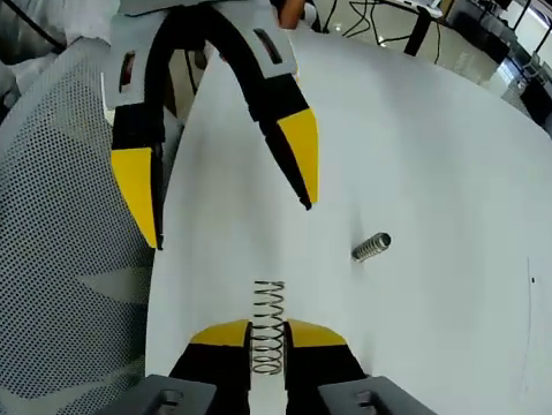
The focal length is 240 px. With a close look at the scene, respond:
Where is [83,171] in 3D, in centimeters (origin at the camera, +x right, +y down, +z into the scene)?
(-17.6, -3.6, 17.3)

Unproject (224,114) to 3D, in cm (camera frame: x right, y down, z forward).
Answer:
(-6.5, -11.9, 29.2)

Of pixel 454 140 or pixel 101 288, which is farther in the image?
pixel 454 140

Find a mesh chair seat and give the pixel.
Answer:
(55, 278)

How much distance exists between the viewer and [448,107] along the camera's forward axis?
1.157 ft

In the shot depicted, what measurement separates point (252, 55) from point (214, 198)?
0.16 m

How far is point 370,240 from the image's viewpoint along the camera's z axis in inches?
7.78

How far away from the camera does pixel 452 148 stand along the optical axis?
1.016 feet

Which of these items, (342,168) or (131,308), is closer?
(131,308)

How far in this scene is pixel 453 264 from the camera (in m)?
0.24

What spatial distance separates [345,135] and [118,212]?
276 mm

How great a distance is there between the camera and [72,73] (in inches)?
5.37

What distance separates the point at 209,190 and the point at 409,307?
0.808ft

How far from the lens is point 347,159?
0.909 ft

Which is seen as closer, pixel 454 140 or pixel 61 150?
pixel 61 150

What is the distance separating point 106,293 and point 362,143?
338 millimetres

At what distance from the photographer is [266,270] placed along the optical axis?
0.22 m

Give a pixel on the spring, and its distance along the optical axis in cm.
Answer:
(270, 330), 11.7 cm

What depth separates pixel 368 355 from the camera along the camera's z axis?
0.637ft
